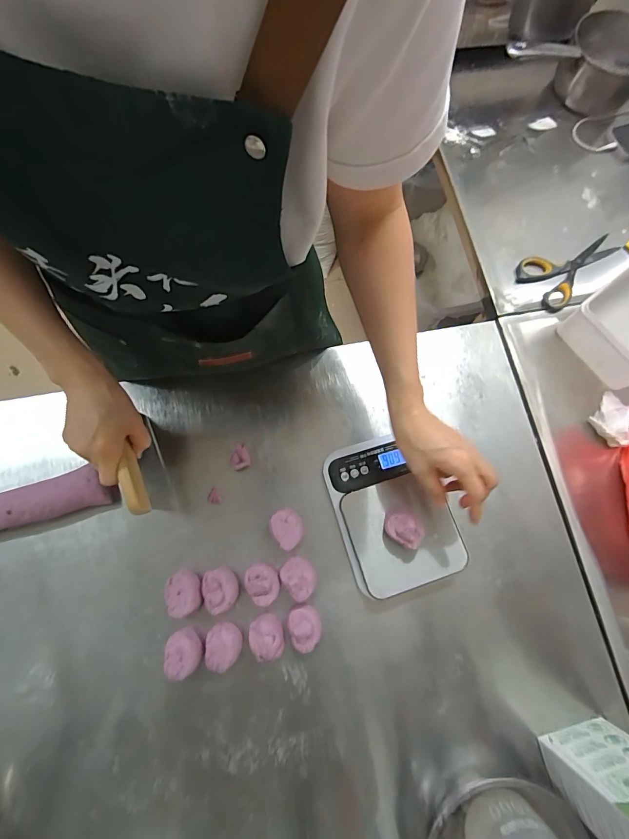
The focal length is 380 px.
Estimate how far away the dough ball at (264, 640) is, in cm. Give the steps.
Edge pixels: (266, 613), (266, 661)
True span ~ 6.1 cm
Apparent span = 661 - 613 = 48 px
Distance = focal length * true span / apparent span = 380 * 6.1 / 48 = 48.3 cm
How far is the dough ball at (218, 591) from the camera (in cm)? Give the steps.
Edge pixels: (219, 567), (219, 615)
True span ~ 6.2 cm
Apparent span = 615 - 567 = 48 px
Distance = focal length * true span / apparent span = 380 * 6.2 / 48 = 49.1 cm
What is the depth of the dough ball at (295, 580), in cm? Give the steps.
Edge pixels: (298, 555), (298, 603)
True span ~ 6.2 cm
Apparent span = 603 - 555 = 48 px
Distance = focal length * true span / apparent span = 380 * 6.2 / 48 = 49.1 cm
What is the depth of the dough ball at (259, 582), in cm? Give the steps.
Edge pixels: (261, 563), (261, 607)
True span ~ 5.7 cm
Apparent span = 607 - 563 = 44 px
Distance = focal length * true span / apparent span = 380 * 5.7 / 44 = 49.2 cm
